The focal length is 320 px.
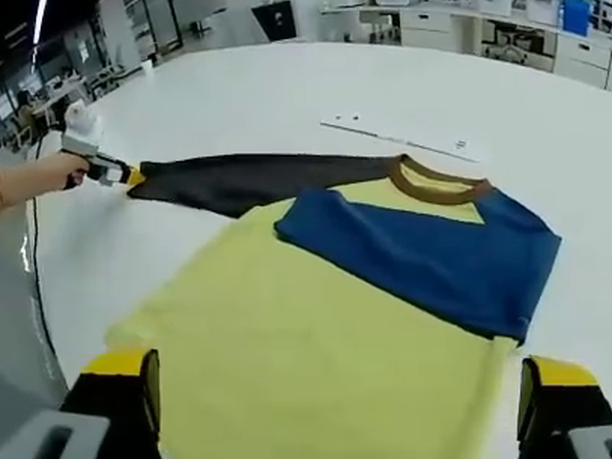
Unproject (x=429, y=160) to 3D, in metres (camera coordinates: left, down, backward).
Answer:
(-0.176, -0.098, -0.422)

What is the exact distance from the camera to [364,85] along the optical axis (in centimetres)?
67.6

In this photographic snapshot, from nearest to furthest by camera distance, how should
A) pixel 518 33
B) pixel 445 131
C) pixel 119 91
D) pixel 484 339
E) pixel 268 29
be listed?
pixel 484 339, pixel 445 131, pixel 119 91, pixel 268 29, pixel 518 33

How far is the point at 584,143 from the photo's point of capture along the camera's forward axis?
38.5cm

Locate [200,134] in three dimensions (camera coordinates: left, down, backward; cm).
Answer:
(23.0, -20.0, -63.6)

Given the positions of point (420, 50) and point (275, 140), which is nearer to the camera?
point (275, 140)

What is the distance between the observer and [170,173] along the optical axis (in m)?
0.528

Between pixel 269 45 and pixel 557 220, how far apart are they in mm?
1367

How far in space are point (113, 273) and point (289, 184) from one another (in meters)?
0.277

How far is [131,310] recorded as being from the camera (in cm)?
32.5

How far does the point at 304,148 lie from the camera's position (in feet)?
1.651

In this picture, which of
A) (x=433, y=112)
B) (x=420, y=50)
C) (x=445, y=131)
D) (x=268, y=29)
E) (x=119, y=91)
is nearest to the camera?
(x=445, y=131)

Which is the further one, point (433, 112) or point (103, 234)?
point (433, 112)

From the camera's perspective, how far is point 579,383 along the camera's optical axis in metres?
0.062

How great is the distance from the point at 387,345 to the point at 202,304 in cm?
18.9

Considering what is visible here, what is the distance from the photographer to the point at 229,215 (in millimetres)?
415

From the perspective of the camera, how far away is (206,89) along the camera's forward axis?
89.9 cm

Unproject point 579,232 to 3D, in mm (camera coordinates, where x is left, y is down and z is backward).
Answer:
(-321, 9, -272)

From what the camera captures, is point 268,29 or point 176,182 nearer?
point 176,182

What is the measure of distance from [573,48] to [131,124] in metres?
2.369

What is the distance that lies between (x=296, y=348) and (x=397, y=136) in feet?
1.214

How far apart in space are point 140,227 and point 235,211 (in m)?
0.161

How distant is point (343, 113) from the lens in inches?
22.76
